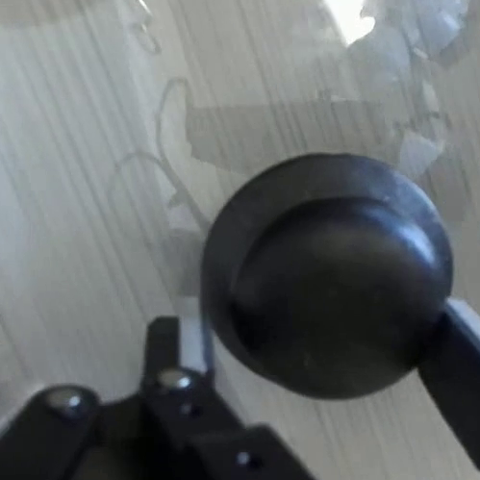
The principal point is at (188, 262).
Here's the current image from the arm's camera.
What are the coordinates, in cm, of the dark round knob in a camera-centered frame with axes x right, y down, z forward? (3.0, 0.0, 15.2)
